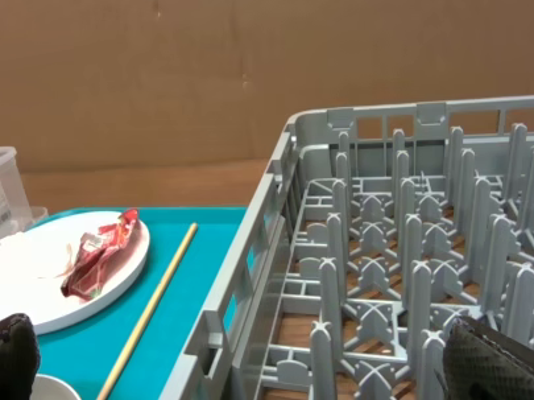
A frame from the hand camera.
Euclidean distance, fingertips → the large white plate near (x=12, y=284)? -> Something like 414 millimetres.
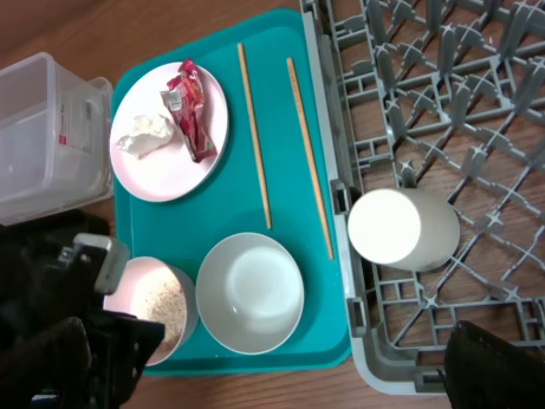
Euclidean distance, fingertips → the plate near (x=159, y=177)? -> Something like 437 millimetres.
